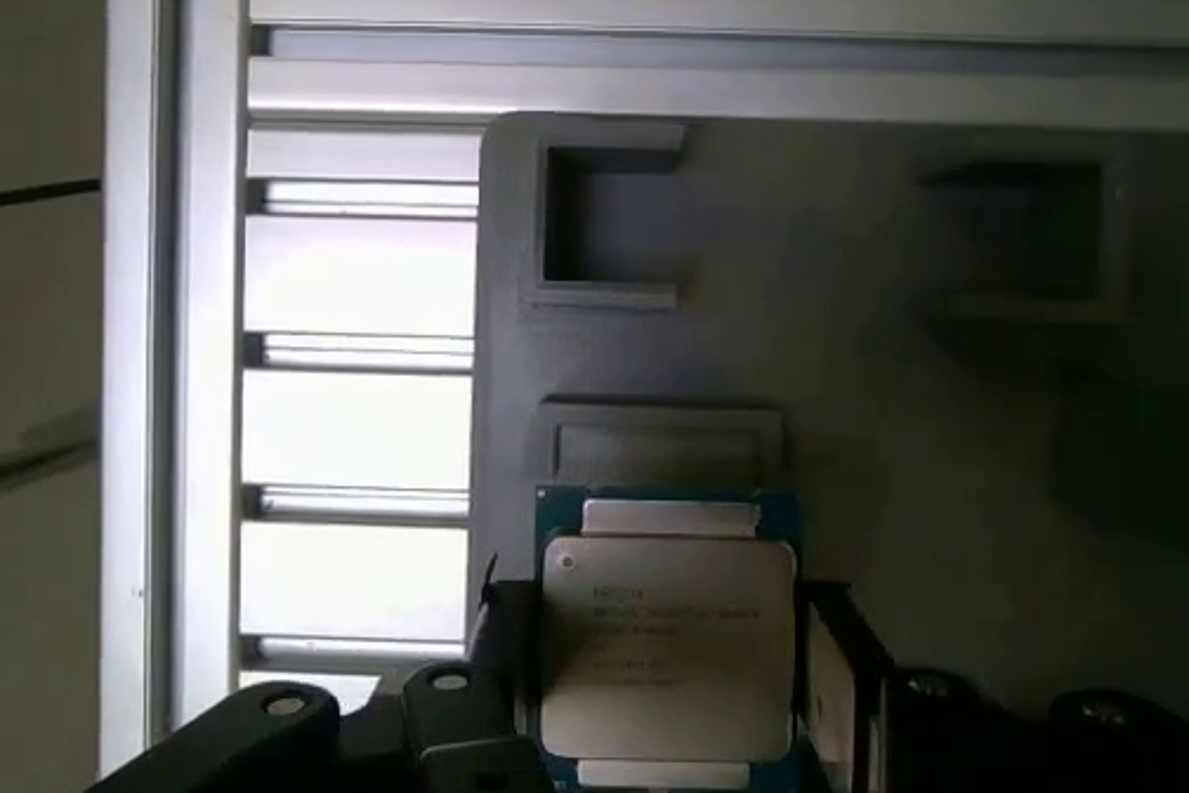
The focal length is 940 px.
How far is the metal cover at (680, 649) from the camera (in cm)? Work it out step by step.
True size ≈ 4.2 cm
Edge pixels: (541, 647), (793, 651)
Size in the image = √((793 − 541)² + (651 − 647)²) = 252 px
Depth = focal length × true size / size in the image = 940 × 4.2 / 252 = 15.7 cm
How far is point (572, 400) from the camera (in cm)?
23.1
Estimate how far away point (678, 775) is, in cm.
15.5
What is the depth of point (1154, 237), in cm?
23.0
